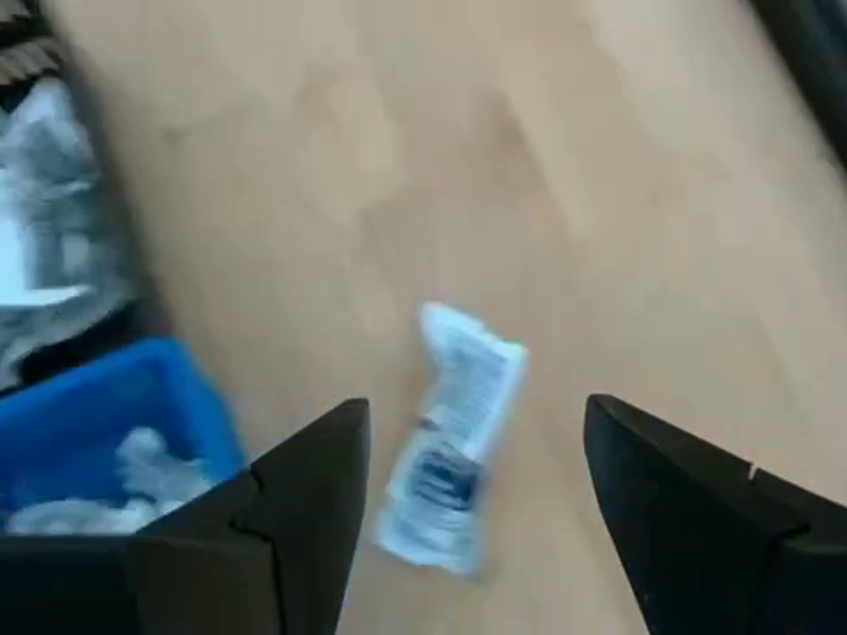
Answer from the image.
> Is the tool tip left of the blue bin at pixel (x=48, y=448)?
No.
> tell me up or down in the wrist image to point at the blue bin
Direction: down.
> With 20 centimeters more along my pointing direction, would I still be short of the loose packet?
No.
> I want to know how far the blue bin is from the camera. Report lengths in cm.
Roughly 20.7 centimeters from the viewpoint.
> aligned with the loose packet within 4 centimeters?
No.
